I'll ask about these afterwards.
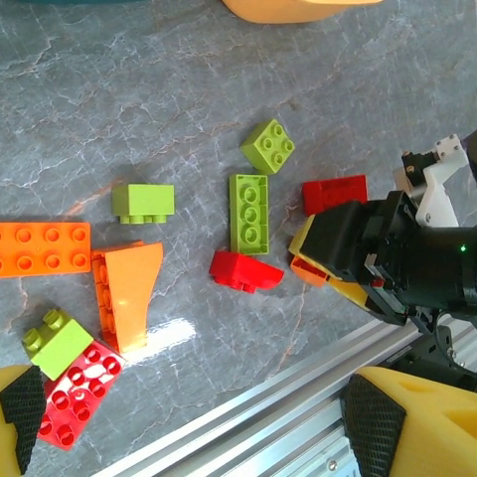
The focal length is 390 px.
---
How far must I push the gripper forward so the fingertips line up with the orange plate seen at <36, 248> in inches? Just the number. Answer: 5.3
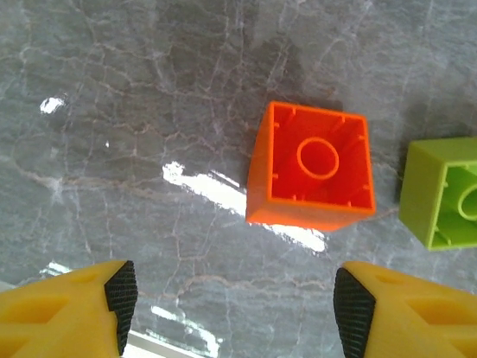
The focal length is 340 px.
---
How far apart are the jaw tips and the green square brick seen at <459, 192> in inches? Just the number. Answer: 3.0
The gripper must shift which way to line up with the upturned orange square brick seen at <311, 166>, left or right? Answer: right
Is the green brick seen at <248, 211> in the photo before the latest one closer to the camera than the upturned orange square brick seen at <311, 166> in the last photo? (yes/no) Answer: No.
